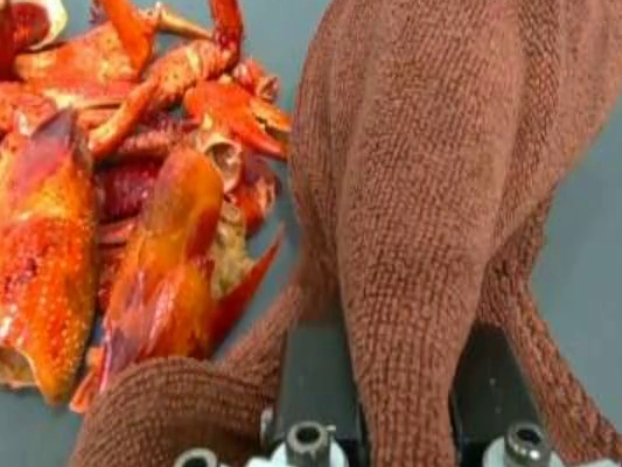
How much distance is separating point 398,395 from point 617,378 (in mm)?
74

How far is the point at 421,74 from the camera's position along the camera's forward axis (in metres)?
0.11

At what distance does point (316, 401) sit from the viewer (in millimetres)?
95

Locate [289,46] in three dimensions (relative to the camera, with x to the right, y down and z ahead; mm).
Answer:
(-7, -49, 206)

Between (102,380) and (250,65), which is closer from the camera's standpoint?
(102,380)

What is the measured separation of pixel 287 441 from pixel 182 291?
41 millimetres

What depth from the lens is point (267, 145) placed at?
0.17 meters

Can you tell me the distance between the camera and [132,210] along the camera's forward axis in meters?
0.15

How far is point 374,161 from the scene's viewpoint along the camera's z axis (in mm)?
108

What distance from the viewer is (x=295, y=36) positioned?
21.0cm

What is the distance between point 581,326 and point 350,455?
83mm

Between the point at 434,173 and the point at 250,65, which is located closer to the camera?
the point at 434,173

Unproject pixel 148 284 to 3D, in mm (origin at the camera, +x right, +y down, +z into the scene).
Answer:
(-32, 8, 114)

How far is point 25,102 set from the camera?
155 mm

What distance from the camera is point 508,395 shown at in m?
0.10

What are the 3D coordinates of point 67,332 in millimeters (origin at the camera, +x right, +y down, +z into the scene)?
(-48, 15, 114)

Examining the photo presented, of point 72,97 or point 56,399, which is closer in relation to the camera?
point 56,399

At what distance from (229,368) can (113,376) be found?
0.02m

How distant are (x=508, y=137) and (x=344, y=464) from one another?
0.06 m

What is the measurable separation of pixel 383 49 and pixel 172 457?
2.85 inches

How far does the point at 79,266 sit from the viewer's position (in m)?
0.12
